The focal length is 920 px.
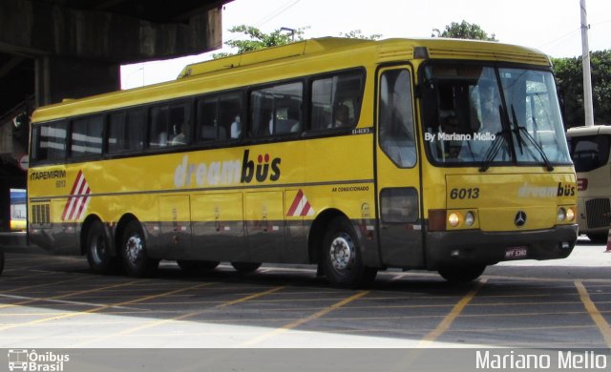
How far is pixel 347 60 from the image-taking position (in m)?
12.8

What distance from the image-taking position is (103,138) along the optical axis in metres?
18.1

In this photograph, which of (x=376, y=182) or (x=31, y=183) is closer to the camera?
(x=376, y=182)

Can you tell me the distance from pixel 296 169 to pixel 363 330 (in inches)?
181

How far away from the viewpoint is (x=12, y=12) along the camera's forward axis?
2544 cm

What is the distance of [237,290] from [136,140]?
4.51 m

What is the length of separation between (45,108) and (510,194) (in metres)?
12.1

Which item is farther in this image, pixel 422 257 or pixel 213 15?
pixel 213 15

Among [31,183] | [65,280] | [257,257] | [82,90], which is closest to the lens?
[257,257]

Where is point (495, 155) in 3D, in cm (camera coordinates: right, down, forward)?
(244, -39, 1179)

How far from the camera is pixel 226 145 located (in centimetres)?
1488

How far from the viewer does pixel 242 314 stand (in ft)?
36.0

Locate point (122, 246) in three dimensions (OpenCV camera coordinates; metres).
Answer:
(-3.55, 1.18, 17.83)

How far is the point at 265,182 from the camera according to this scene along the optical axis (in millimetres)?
14141

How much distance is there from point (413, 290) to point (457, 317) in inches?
118

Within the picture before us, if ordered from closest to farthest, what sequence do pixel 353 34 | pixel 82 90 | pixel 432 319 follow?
pixel 432 319, pixel 82 90, pixel 353 34

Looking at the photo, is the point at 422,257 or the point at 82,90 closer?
the point at 422,257

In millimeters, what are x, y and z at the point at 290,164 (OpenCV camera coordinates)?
(-220, -319, 13617)

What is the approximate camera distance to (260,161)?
1418cm

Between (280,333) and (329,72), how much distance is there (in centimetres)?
495

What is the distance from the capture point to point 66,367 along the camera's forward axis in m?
7.84

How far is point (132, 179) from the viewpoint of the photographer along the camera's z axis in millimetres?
17188

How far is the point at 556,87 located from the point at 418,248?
126 inches
